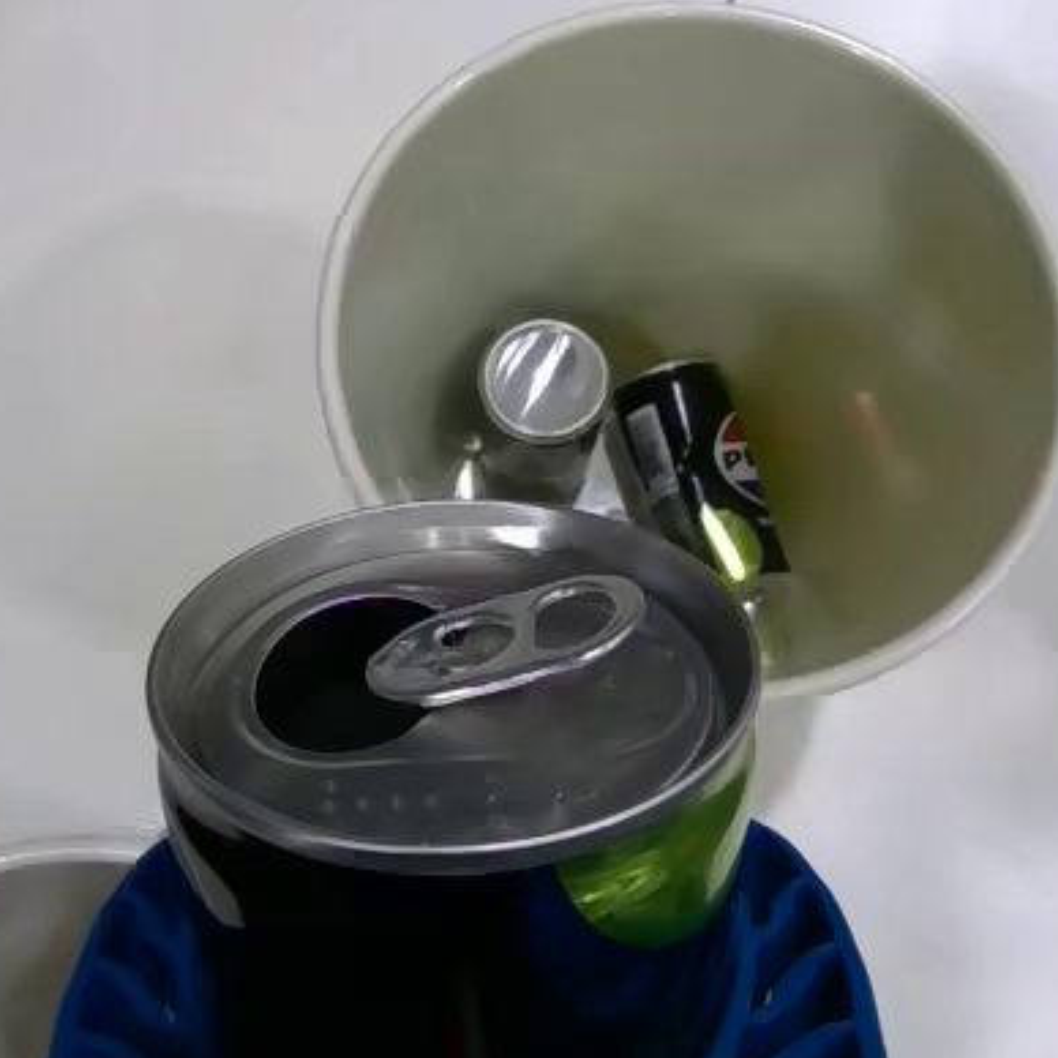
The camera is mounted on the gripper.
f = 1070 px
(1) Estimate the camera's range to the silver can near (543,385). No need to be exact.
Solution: 44 cm
